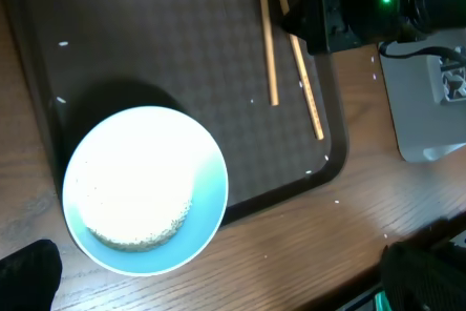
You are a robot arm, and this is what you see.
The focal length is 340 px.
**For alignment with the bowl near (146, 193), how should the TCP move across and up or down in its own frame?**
left by 0.062 m, down by 0.088 m

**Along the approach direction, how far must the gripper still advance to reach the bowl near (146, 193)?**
0.157 m

